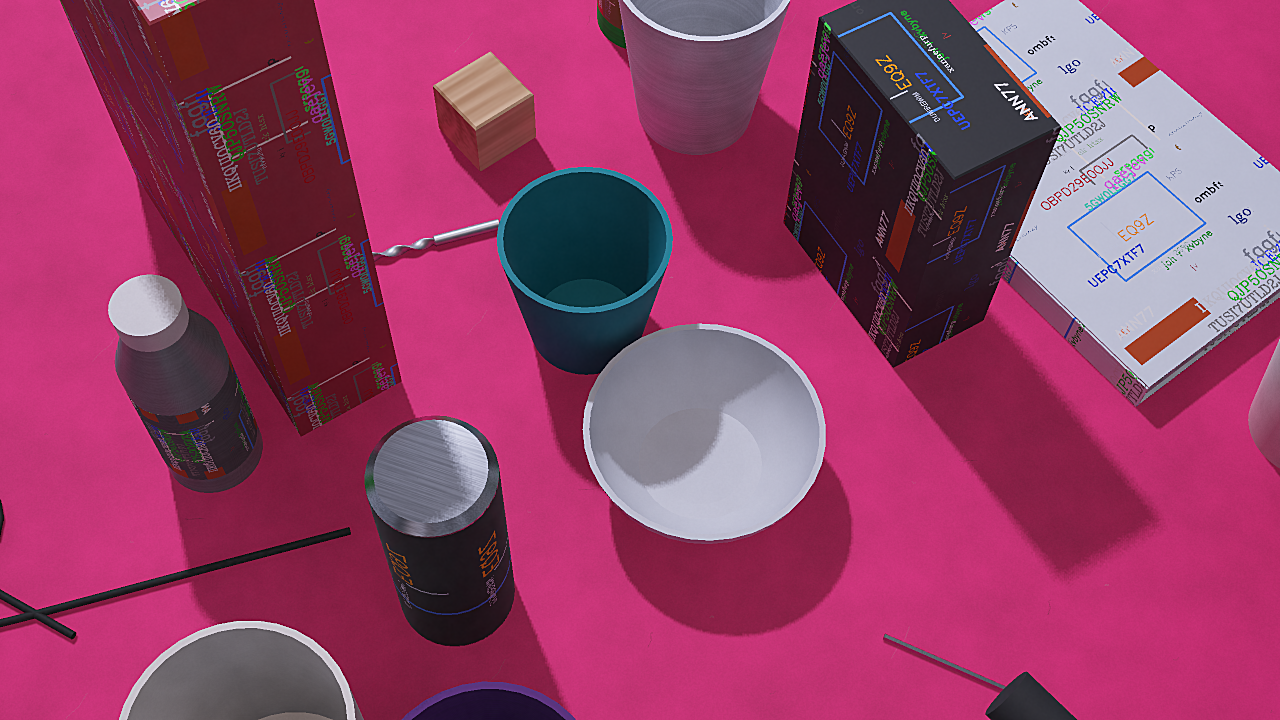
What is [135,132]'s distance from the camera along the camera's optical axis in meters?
0.732

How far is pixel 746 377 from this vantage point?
0.773 m

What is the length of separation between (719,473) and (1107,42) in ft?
1.133

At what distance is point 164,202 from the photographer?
78.1 centimetres

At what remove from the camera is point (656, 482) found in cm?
76.1

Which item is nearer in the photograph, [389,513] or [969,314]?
[389,513]

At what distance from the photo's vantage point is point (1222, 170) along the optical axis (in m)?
0.841

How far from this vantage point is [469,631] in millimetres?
704

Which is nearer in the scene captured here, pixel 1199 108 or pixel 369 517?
pixel 369 517

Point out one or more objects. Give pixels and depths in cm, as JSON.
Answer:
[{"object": "bowl", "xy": [704, 433], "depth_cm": 77.4}]

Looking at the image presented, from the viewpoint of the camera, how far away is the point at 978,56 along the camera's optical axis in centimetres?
69.2

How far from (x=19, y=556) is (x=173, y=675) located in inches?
6.67

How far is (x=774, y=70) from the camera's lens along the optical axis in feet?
2.935

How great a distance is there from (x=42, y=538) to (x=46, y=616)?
42mm

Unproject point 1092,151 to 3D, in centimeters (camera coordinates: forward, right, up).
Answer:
(84.6, 24.3, 11.2)

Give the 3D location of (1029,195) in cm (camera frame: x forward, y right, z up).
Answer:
(71.5, 17.7, 7.5)

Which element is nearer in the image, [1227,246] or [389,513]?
[389,513]

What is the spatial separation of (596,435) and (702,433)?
6.0 centimetres
